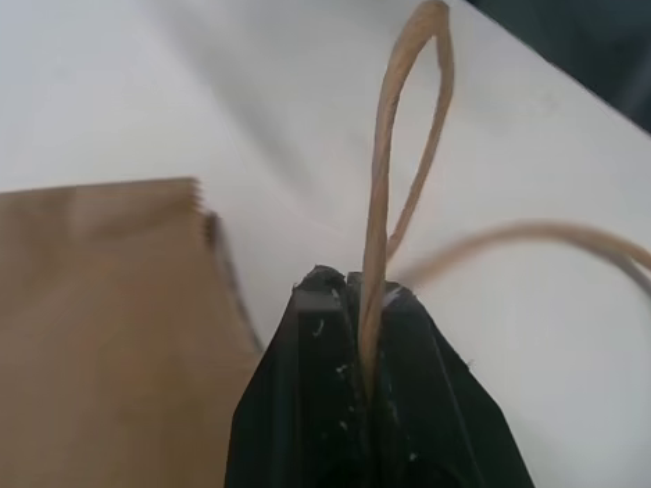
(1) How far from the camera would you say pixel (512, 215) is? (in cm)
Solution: 13.9 cm
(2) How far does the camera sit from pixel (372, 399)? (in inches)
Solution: 2.6 in
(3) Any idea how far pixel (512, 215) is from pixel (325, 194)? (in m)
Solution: 0.051 m
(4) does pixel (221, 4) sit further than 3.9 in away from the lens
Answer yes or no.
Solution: yes
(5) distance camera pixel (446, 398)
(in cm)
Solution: 6.4 cm
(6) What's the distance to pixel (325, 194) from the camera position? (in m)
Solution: 0.159 m
